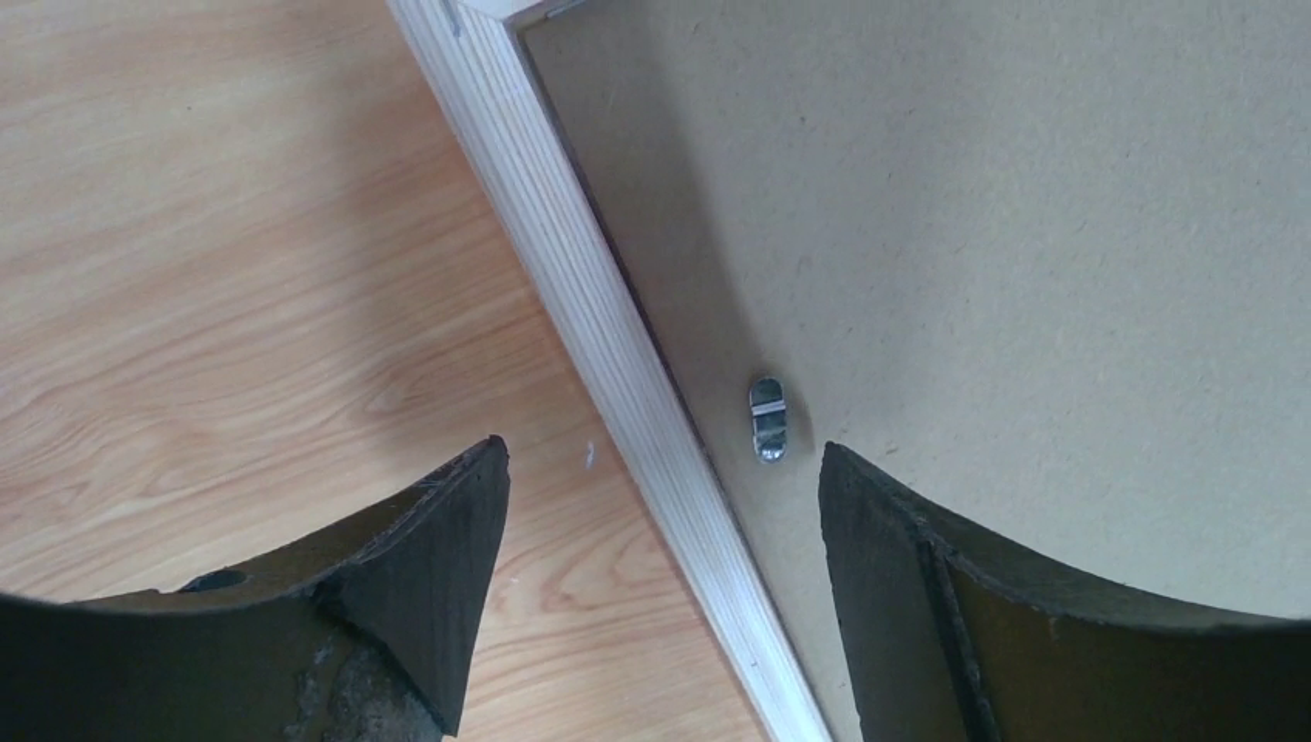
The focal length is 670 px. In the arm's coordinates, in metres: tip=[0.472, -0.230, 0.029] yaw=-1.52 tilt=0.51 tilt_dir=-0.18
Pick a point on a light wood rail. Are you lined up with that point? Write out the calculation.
Light wood rail: pixel (619, 333)
Going straight down, the gripper lands at: (656, 436)
Offset right in the picture ≈ -0.009 m
Offset up in the picture ≈ 0.026 m
Picture right, in the arm's axes = (cos(yaw), sin(yaw)) = (cos(-1.52), sin(-1.52)) = (0.051, -0.999)
Picture up, in the arm's axes = (-sin(yaw), cos(yaw)) = (0.999, 0.051)
Move = offset right * picture right + offset up * picture up = -0.009 * (0.051, -0.999) + 0.026 * (0.999, 0.051) = (0.026, 0.010) m
Goal = tip + move = (0.472, -0.230) + (0.026, 0.010) = (0.498, -0.220) m
Length of the move = sqrt(0.026^2 + 0.010^2) = 0.028 m
Lined up (within 0.02 m)? 0.028 >= 0.02, so no
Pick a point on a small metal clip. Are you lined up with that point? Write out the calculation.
Small metal clip: pixel (769, 418)
Going straight down, the gripper lands at: (656, 436)
Offset right in the picture ≈ 0.027 m
Offset up in the picture ≈ 0.005 m
Picture right, in the arm's axes = (cos(yaw), sin(yaw)) = (cos(-1.52), sin(-1.52)) = (0.051, -0.999)
Picture up, in the arm's axes = (-sin(yaw), cos(yaw)) = (0.999, 0.051)
Move = offset right * picture right + offset up * picture up = 0.027 * (0.051, -0.999) + 0.005 * (0.999, 0.051) = (0.006, -0.027) m
Goal = tip + move = (0.472, -0.230) + (0.006, -0.027) = (0.478, -0.257) m
Length of the move = sqrt(0.006^2 + (-0.027)^2) = 0.028 m
Lined up (within 0.02 m)? 0.028 >= 0.02, so no
